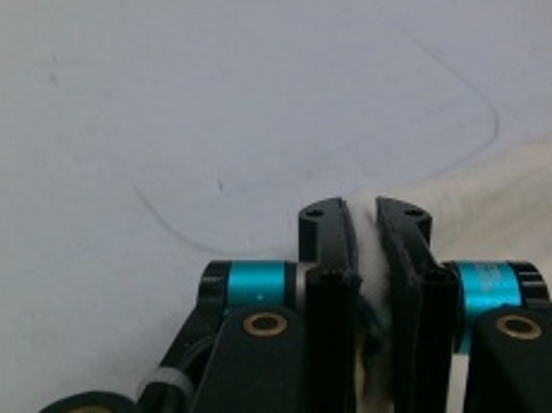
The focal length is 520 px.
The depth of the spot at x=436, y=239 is 159 millimetres.
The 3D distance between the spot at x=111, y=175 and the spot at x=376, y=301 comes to 97 millimetres.
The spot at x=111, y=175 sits 157 millimetres from the camera.
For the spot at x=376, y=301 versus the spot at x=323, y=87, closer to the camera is the spot at x=376, y=301.
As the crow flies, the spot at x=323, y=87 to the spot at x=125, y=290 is 111 millimetres.
